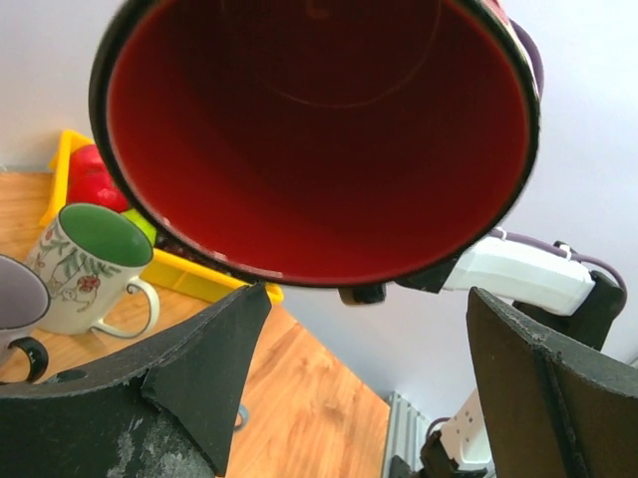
Input: Is the spot at pixel x=107, y=315 more in the foreground than the spot at pixel x=165, y=191? (Y/N)
Output: N
Input: For the log: distance between the spot at pixel x=107, y=315 and the spot at pixel x=165, y=191? [meters]
Output: 0.468 m
Input: Is it more than 0.2 m from the camera to the spot at pixel x=542, y=286? (Y/N)
Output: Y
Input: Checking: how far is the spot at pixel x=123, y=361 from my camera right now? [meters]
Output: 0.085 m
